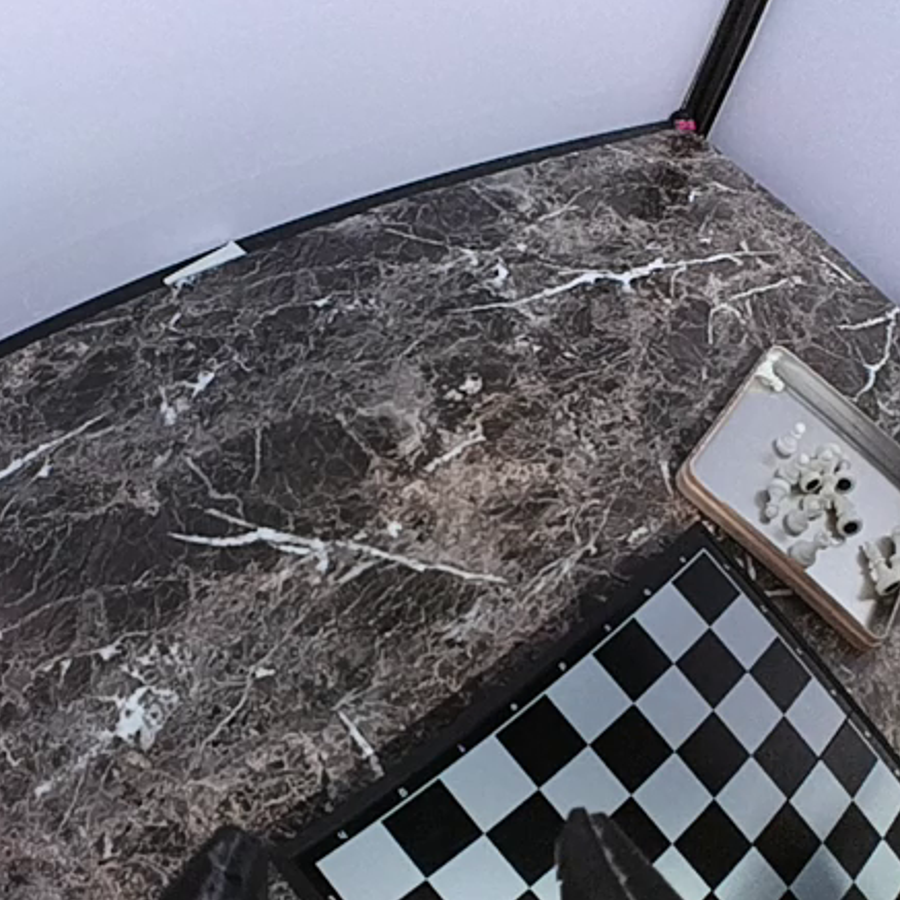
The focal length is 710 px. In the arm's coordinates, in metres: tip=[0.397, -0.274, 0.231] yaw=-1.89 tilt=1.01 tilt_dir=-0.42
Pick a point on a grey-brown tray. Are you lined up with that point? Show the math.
Grey-brown tray: pixel (742, 431)
Spot straight below the gripper: (343, 877)
Error right in the image: about 0.255 m
Error up in the image: about 0.255 m
Image right, in the arm's axes = (cos(yaw), sin(yaw)) = (cos(-1.89), sin(-1.89)) = (-0.314, -0.949)
Image up, in the arm's axes = (-sin(yaw), cos(yaw)) = (0.949, -0.314)
Move = error right * image right + error up * image up = 0.255 * (-0.314, -0.949) + 0.255 * (0.949, -0.314) = (0.162, -0.322) m
New position = tip + move = (0.397, -0.274) + (0.162, -0.322) = (0.559, -0.596) m
Length of the move = sqrt(0.162^2 + (-0.322)^2) = 0.360 m
Lined up (within 0.02 m)? 0.360 >= 0.02, so no
